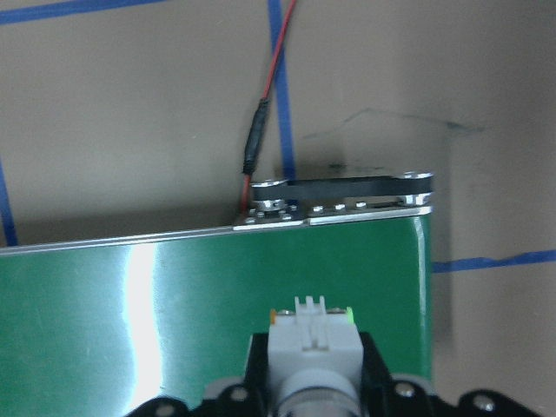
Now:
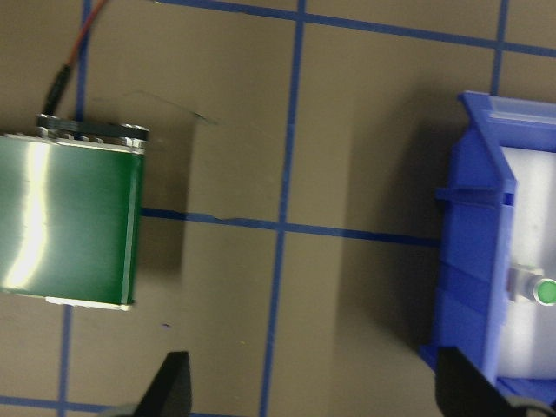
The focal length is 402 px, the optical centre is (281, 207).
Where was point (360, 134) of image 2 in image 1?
out of view
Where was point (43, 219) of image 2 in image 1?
hidden
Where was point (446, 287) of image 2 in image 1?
out of view
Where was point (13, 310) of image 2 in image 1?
out of view
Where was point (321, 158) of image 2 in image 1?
out of view
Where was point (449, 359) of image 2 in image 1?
on the gripper
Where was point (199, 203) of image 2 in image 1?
[468, 245]
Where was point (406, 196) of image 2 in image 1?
out of view
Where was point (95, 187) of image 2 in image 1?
[376, 272]
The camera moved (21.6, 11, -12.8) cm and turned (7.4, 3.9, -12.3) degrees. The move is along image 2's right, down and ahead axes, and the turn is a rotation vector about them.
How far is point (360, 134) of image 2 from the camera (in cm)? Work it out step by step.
Same point in image 1: out of view, so can't triangulate
Depth by eye ≈ 47.0 cm
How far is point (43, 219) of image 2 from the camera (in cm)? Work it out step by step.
Same point in image 1: hidden, so can't triangulate
Depth by eye ≈ 39.8 cm
